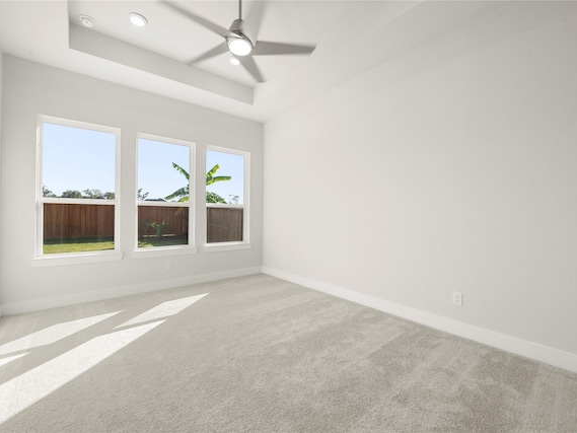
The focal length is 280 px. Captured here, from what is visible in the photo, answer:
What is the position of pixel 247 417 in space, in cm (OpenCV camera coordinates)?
(-22, 110, 152)

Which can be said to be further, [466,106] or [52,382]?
[466,106]

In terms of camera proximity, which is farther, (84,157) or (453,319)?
(84,157)

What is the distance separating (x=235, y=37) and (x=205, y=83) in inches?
72.2

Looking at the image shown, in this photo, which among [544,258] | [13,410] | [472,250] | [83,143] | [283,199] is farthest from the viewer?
[283,199]

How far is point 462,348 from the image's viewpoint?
7.64ft

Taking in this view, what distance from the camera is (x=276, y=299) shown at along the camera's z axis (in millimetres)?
3579

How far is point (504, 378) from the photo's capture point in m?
1.89

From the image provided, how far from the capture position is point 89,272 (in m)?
3.45

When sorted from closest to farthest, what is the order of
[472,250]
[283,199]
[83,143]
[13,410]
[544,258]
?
[13,410]
[544,258]
[472,250]
[83,143]
[283,199]

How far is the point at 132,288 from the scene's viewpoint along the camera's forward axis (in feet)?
12.3

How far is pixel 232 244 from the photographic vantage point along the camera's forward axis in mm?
4759

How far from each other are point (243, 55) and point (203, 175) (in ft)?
7.86

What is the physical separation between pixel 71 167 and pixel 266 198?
2841 millimetres

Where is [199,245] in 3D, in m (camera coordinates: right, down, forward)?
(-1.42, 0.46, 4.38)

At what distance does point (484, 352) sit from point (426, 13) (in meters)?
2.89

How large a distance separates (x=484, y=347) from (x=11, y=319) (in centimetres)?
454

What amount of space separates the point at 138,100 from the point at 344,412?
4.22 meters

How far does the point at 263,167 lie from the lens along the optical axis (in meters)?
5.16

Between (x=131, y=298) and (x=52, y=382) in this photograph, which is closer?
(x=52, y=382)

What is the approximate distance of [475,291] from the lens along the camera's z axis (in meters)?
2.50

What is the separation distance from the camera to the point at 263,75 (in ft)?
12.7

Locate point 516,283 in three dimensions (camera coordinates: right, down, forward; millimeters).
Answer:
(1895, 554, 2272)
